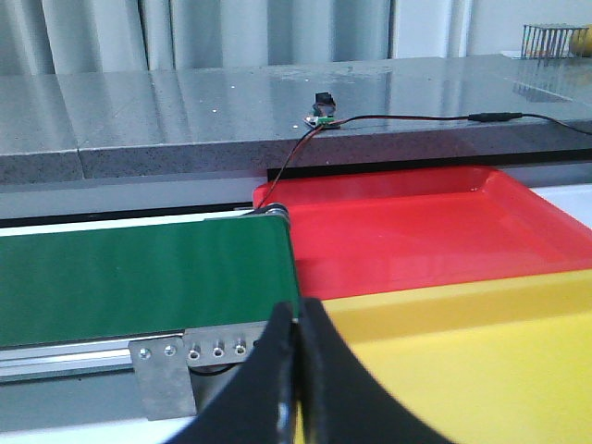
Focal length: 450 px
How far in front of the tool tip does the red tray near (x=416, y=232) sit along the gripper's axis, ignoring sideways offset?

Around 38.6 centimeters forward.

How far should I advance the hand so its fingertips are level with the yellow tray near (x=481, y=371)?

Roughly 17.7 centimeters.

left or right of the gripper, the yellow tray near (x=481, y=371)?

Right, that's it.

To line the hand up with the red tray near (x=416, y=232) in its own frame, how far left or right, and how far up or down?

Go 13.6 centimeters to the right and 13.6 centimeters down.

